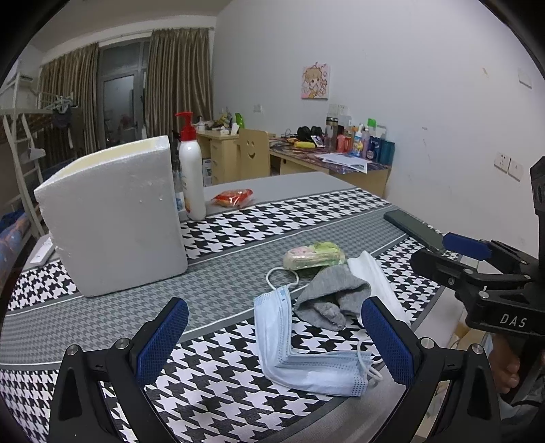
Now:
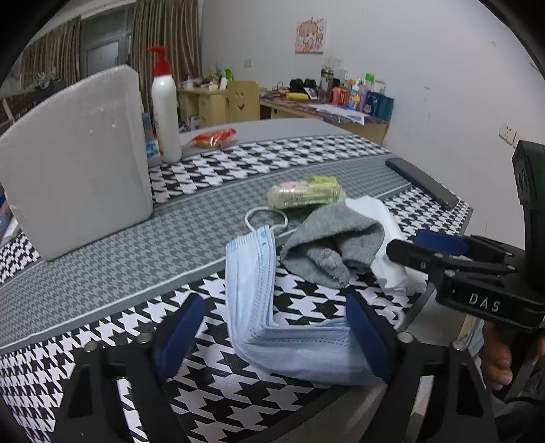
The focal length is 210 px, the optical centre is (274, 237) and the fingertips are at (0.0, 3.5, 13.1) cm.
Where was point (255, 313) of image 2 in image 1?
[280, 347]
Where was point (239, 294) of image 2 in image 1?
[267, 335]
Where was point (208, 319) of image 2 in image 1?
[242, 353]
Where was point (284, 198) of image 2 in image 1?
[296, 263]
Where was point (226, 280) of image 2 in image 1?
[256, 325]
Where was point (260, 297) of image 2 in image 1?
[283, 337]
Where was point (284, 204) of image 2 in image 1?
[296, 267]
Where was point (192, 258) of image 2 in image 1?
[226, 308]
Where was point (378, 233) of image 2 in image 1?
[366, 290]
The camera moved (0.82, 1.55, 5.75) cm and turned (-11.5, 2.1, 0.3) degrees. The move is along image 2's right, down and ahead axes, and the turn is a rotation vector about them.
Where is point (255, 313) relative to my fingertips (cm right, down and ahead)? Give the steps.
In image 1: (280, 347)
Lens distortion: too large to triangulate
Estimated depth ≈ 10.6 cm
Right of the camera ≈ -1.0 cm
Down from the camera ≈ 4.0 cm
From the fingertips = (right, down, depth) - fingertips = (-1.0, 4.0, 10.6) - (0.0, 3.5, 13.1) = (-1.0, 0.5, -2.5) cm
Between the fingers? maybe
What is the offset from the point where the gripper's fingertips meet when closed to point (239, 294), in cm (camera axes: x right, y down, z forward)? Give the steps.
In image 1: (267, 335)
Lens distortion: small
Corrected for the turn = (267, 335) rotated by (11.5, -2.1, -0.3) degrees = (260, 288)
Parallax in x = 260 - 239 = 21 px
Pixels from centre = 260 - 274 = -14 px
Depth = (focal length · move right - pixels from centre · move ahead) / parallax = (210 · 0.82 - (-14) · 5.75) / 21 = (172.2 - (-80.5)) / 21 = 252.7 / 21 = 12.0 cm
Right of the camera = (x - centre x) · depth / focal length = (239 - 274) · 12.0 / 210 = -2.0 cm
Down from the camera = (y - centre y) · depth / focal length = (294 - 237) · 12.0 / 210 = 3.3 cm
From the fingertips = (right, down, depth) - fingertips = (-2.0, 3.3, 12.0) - (0.0, 3.5, 13.1) = (-2.0, -0.2, -1.1) cm
Between the fingers? maybe
